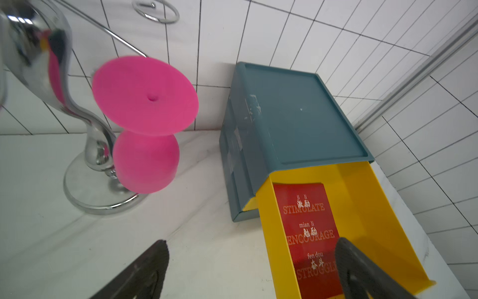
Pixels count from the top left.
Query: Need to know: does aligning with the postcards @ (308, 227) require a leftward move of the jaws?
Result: no
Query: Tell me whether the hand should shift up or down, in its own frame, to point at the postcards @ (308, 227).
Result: Down.
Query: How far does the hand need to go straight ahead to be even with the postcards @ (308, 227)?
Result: Roughly 10.5 centimetres.
